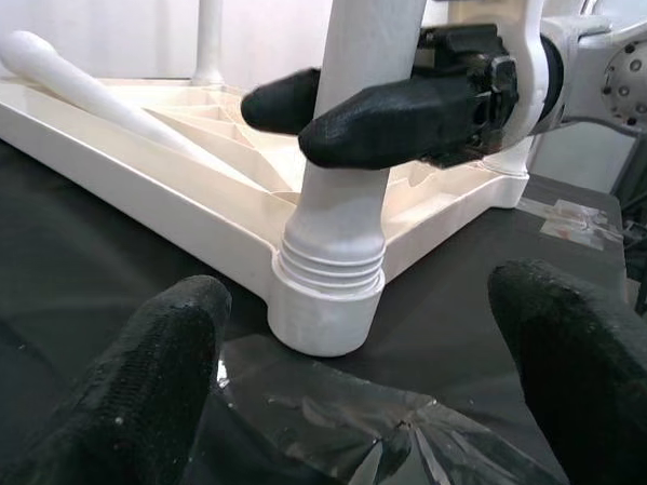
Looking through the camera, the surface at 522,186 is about 18 inches away.
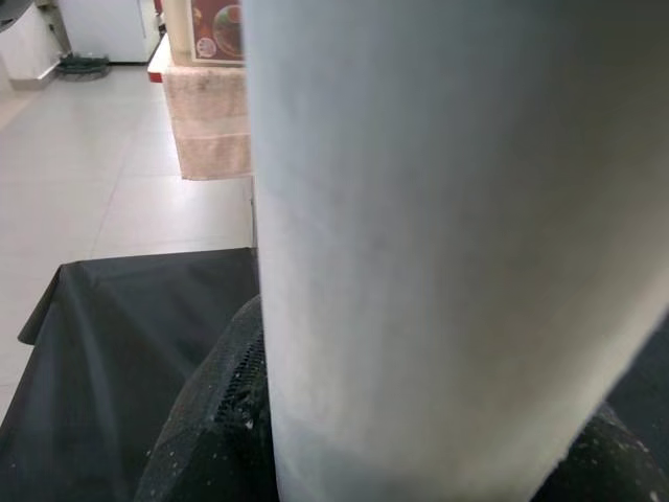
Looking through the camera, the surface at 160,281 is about 13 inches away.
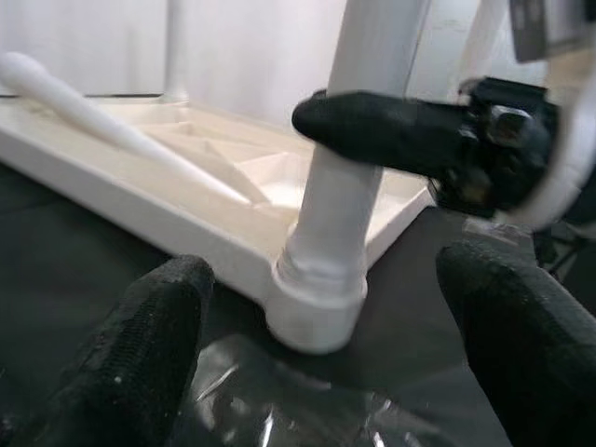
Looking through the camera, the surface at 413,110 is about 6 inches away.
